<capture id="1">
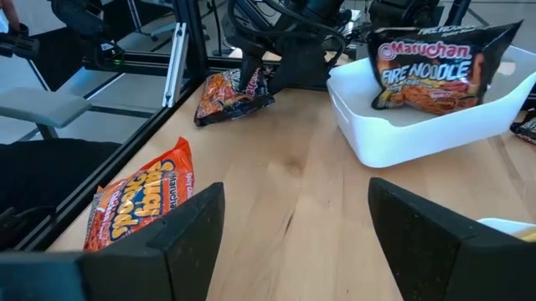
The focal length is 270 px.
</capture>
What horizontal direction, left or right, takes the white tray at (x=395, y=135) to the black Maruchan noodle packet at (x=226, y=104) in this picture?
Left.

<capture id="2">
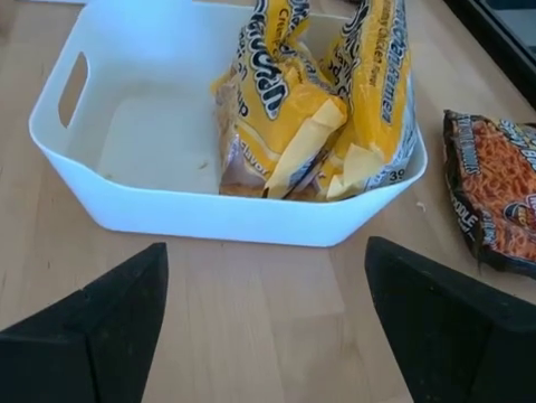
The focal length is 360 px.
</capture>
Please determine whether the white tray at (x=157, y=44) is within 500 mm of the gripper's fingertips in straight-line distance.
Yes.

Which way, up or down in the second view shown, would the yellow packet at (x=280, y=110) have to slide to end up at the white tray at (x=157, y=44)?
Up.

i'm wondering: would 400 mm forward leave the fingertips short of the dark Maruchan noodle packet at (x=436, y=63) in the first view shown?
No.

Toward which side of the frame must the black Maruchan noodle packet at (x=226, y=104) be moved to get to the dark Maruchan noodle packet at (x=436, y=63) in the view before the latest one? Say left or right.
Right.

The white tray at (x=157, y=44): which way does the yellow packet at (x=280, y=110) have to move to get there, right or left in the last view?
Left.

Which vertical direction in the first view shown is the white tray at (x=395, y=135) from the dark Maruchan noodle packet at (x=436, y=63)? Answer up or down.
Down.

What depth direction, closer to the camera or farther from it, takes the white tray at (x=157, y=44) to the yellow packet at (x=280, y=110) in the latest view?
Closer.

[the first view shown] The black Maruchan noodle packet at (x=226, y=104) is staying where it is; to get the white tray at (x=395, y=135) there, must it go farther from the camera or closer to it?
Farther.

